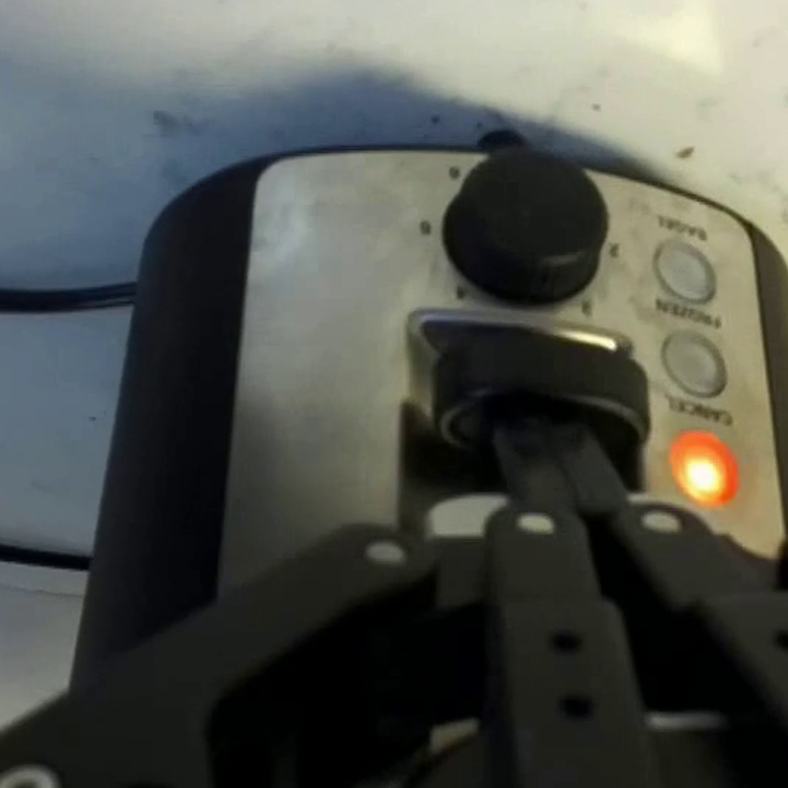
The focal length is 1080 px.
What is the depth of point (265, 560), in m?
0.173
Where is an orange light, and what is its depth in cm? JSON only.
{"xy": [704, 472], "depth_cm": 18.7}
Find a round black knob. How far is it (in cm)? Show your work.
Pixel: (528, 221)
Edges: (450, 201), (601, 252)
Size in the image = √((601 - 450)² + (252 - 201)²) = 159 px
True size ≈ 2.8 cm
Distance from the camera = focal length × true size / size in the image = 1080 × 2.8 / 159 = 19.0 cm
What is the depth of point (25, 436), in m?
0.370
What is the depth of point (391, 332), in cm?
19.0
